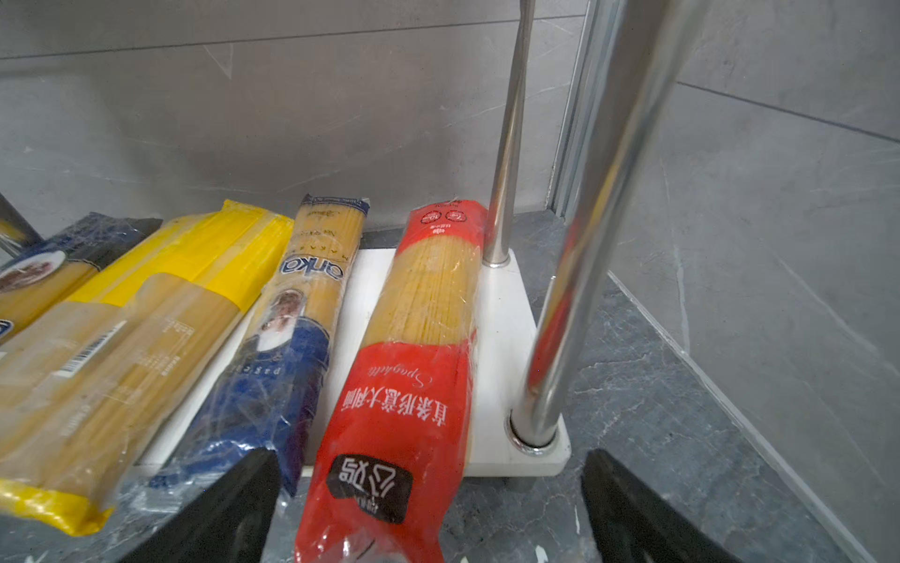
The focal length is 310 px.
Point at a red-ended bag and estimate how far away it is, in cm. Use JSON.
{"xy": [392, 452], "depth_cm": 14.2}
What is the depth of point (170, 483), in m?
0.152
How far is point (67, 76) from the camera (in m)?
0.343
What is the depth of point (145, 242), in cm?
31.4
